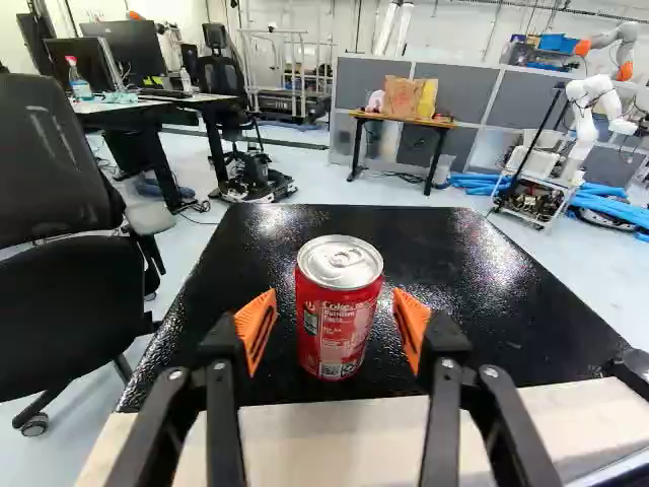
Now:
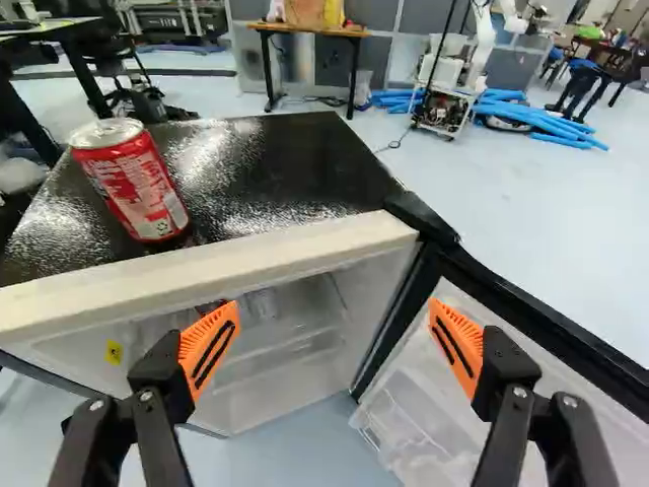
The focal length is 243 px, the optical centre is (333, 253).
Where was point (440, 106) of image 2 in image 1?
[529, 194]
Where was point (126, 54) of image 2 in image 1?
[247, 126]
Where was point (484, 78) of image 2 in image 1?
[582, 173]
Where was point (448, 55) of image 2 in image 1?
[541, 148]
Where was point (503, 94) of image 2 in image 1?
[600, 189]
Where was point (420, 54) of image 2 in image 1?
[508, 145]
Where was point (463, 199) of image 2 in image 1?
hidden
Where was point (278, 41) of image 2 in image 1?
[370, 126]
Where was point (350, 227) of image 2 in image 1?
[585, 406]
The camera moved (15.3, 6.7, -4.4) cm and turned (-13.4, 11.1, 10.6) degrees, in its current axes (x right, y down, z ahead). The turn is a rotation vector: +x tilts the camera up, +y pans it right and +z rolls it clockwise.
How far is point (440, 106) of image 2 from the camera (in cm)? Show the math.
Match in image 1: (529, 194)
Lens distortion: small
With the camera's turn undone = (529, 194) rotated by (13.4, -11.1, -10.6) degrees = (458, 110)
Disparity in x = 458 − 440 = 18 px
Pixels from centre = 458 − 333 = 125 px
Depth = (focal length × move right − pixels from centre × move ahead) / disparity = (243 × 15.3 − 125 × (-4.4)) / 18 = (3717.9 − (-550)) / 18 = 4267.9 / 18 = 237.1 cm
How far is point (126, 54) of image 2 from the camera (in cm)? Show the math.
Match in image 1: (247, 126)
Lens distortion: too large to triangulate
Depth by eye ≈ 212.5 cm
